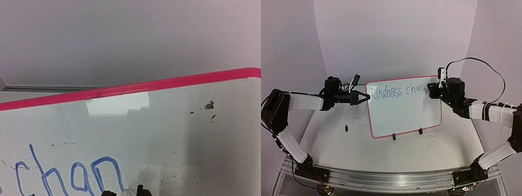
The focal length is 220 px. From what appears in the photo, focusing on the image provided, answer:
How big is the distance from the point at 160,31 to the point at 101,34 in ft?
0.487

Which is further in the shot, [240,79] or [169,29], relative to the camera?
[169,29]

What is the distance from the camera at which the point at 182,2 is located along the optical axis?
397 mm

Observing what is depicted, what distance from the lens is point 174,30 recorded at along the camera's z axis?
17.63 inches

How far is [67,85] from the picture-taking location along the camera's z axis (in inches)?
27.37

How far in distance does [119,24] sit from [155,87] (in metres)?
0.376

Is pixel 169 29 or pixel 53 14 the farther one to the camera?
pixel 53 14

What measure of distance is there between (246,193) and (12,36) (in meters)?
0.723

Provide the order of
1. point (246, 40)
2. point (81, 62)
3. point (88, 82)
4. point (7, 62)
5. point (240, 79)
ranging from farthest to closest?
1. point (7, 62)
2. point (88, 82)
3. point (81, 62)
4. point (246, 40)
5. point (240, 79)

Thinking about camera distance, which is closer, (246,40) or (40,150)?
(40,150)

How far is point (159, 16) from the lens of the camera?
43.7 centimetres

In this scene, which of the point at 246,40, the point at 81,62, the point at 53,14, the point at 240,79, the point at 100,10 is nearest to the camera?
the point at 240,79

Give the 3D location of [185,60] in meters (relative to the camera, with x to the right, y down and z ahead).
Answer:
(0.128, -0.087, 0.495)

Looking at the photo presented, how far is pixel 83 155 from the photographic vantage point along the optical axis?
6.24 inches

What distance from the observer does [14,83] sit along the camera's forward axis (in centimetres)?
80.2

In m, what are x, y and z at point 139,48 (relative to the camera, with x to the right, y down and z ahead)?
(0.021, -0.118, 0.511)

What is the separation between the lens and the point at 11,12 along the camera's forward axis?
1.788ft

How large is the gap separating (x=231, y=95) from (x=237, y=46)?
34.7 cm

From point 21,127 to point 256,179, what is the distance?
191mm

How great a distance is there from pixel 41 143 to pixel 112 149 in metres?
0.058

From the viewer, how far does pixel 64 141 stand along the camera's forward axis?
159 millimetres

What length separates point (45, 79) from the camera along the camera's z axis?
714mm

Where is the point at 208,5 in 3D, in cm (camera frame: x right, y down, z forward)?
(15.4, -18.0, 38.5)
